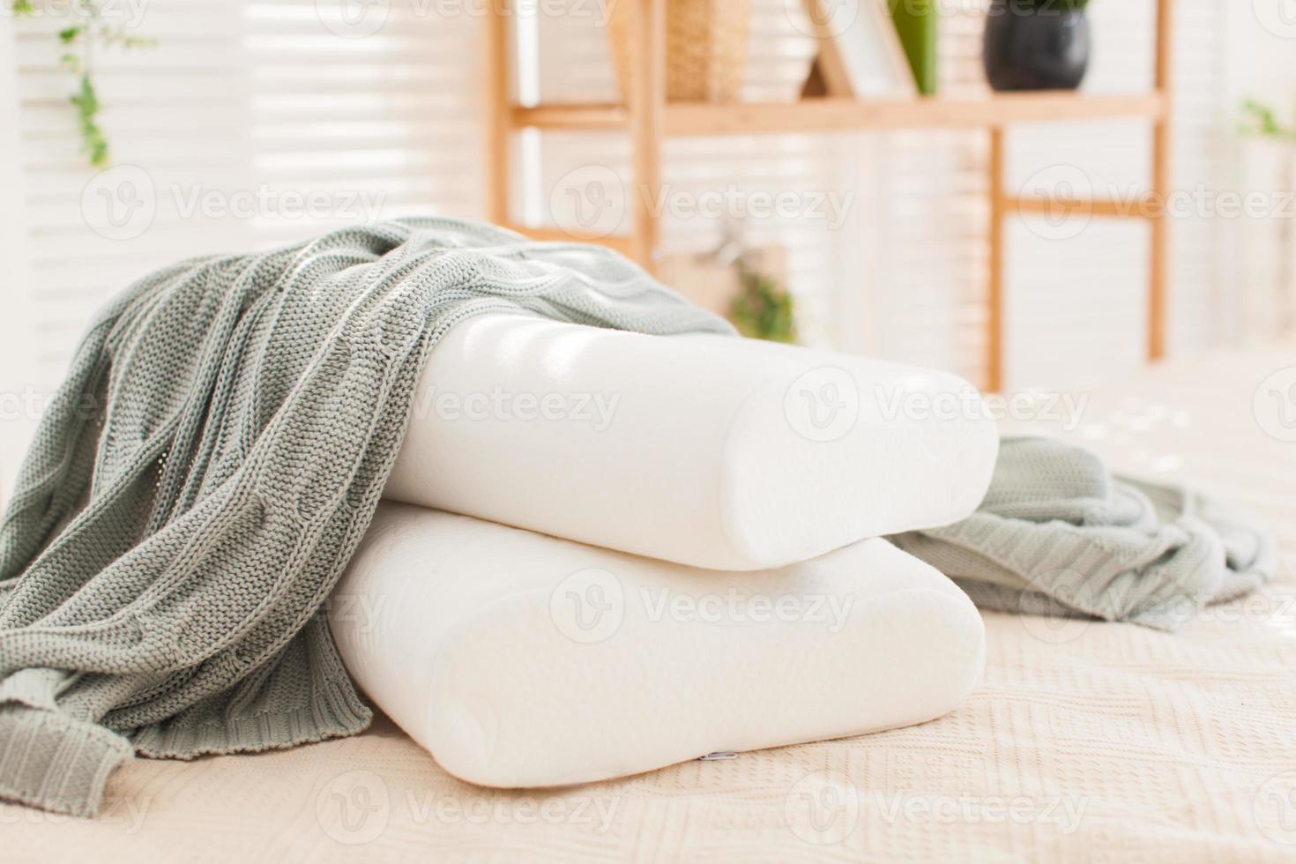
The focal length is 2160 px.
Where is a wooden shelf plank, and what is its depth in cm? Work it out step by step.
Position in the image: (851, 113)
Edges: (513, 118), (1161, 108)
Apparent size = sqrt((1161 - 513)^2 + (118 - 108)^2) = 648 px
Real size ≈ 90.4 cm
Depth = focal length * real size / apparent size = 2160 * 90.4 / 648 = 301.3 cm
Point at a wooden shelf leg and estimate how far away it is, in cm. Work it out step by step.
Position in the image: (995, 263)
Edges: (993, 390), (998, 126)
Apparent size = sqrt((998 - 993)^2 + (390 - 126)^2) = 264 px
Real size ≈ 46.3 cm
Depth = focal length * real size / apparent size = 2160 * 46.3 / 264 = 378.8 cm
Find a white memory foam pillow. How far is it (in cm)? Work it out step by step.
Position in the image: (636, 648)
Edges: (336, 637), (979, 659)
Apparent size = sqrt((979 - 336)^2 + (659 - 637)^2) = 643 px
Real size ≈ 42.5 cm
Depth = focal length * real size / apparent size = 2160 * 42.5 / 643 = 142.8 cm
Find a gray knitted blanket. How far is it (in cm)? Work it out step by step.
Position in the image: (1095, 541)
Edges: (893, 537), (1277, 562)
Apparent size = sqrt((1277 - 893)^2 + (562 - 537)^2) = 385 px
Real size ≈ 30.7 cm
Depth = focal length * real size / apparent size = 2160 * 30.7 / 385 = 172.2 cm
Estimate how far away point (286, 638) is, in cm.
151.0
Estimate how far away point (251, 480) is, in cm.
149.4
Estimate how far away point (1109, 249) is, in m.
3.997
